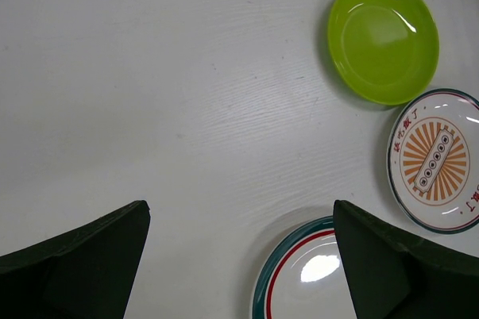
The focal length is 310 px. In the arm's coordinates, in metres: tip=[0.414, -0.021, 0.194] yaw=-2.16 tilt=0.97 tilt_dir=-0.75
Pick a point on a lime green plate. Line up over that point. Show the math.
Lime green plate: at (384, 40)
Going straight down, the gripper lands at: (205, 200)
Gap right in the picture ≈ 0.213 m
Gap up in the picture ≈ 0.192 m
Picture right, in the arm's axes = (cos(yaw), sin(yaw)) = (cos(-2.16), sin(-2.16)) = (-0.556, -0.831)
Picture up, in the arm's axes = (-sin(yaw), cos(yaw)) = (0.831, -0.556)
Move = gap right × picture right + gap up × picture up = 0.213 × (-0.556, -0.831) + 0.192 × (0.831, -0.556) = (0.041, -0.284) m
New position = tip + move = (0.414, -0.021) + (0.041, -0.284) = (0.455, -0.305) m
Length of the move = √(0.041² + (-0.284)²) = 0.287 m
Lined up to begin with (within 0.02 m)? 0.287 ≥ 0.02, so no
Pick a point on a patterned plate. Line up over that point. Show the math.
Patterned plate: at (445, 144)
Going straight down, the gripper lands at: (205, 200)
Gap right in the picture ≈ 0.302 m
Gap up in the picture ≈ 0.067 m
Picture right, in the arm's axes = (cos(yaw), sin(yaw)) = (cos(-2.16), sin(-2.16)) = (-0.556, -0.831)
Picture up, in the arm's axes = (-sin(yaw), cos(yaw)) = (0.831, -0.556)
Move = gap right × picture right + gap up × picture up = 0.302 × (-0.556, -0.831) + 0.067 × (0.831, -0.556) = (-0.112, -0.288) m
New position = tip + move = (0.414, -0.021) + (-0.112, -0.288) = (0.302, -0.309) m
Length of the move = √((-0.112)² + (-0.288)²) = 0.309 m
Lined up to begin with (within 0.02 m)? 0.309 ≥ 0.02, so no
